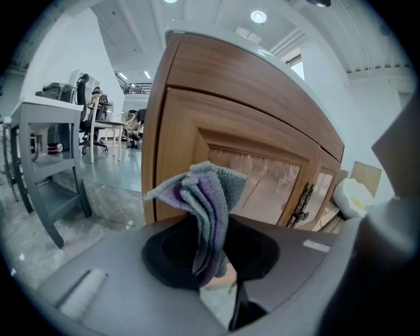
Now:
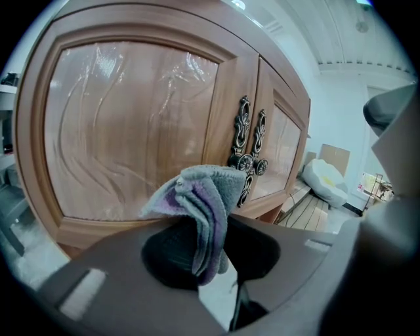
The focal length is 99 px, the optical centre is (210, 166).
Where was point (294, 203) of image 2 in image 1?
[322, 226]
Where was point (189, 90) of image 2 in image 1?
[286, 187]
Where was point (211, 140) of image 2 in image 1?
[288, 207]
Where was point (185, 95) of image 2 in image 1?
[284, 190]
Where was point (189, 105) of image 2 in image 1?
[284, 194]
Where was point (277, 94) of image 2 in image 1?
[322, 167]
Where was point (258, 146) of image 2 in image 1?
[305, 204]
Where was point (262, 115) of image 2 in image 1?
[312, 188]
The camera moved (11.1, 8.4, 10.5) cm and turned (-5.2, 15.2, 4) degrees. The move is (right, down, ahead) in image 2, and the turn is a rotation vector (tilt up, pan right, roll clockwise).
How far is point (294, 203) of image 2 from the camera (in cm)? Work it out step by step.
Match in image 1: (322, 226)
Lens distortion: too large to triangulate
Depth by eye ≈ 64.5 cm
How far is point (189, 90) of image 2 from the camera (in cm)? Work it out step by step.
Match in image 1: (286, 187)
Lens distortion: too large to triangulate
Depth by eye ≈ 7.5 cm
